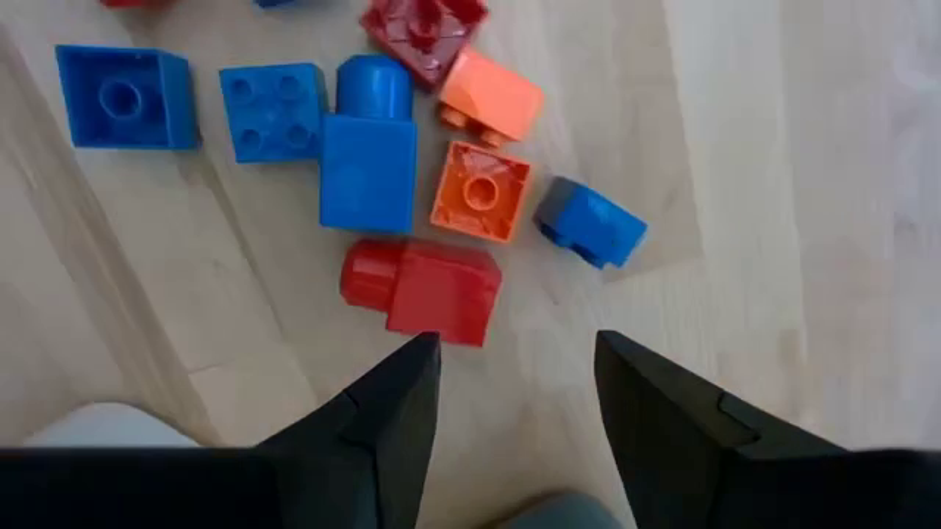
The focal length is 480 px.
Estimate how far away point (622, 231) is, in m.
0.181
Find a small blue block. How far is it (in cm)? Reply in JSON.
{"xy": [275, 94], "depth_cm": 16.2}
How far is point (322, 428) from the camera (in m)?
0.064
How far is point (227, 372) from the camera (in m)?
0.208
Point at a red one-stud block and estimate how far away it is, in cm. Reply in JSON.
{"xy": [427, 281], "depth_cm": 17.6}
